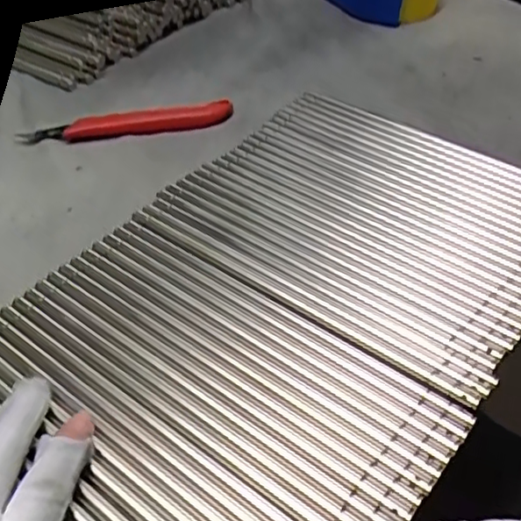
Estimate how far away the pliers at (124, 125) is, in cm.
45.4
